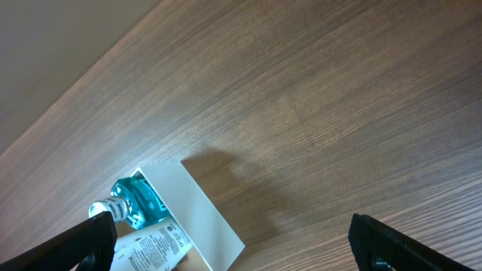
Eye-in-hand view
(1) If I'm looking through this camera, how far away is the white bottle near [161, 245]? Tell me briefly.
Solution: 11.8 inches.
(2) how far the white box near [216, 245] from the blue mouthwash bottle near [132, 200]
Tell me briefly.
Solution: roughly 5.5 inches
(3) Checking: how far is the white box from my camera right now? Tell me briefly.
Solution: Depth: 14.3 inches.
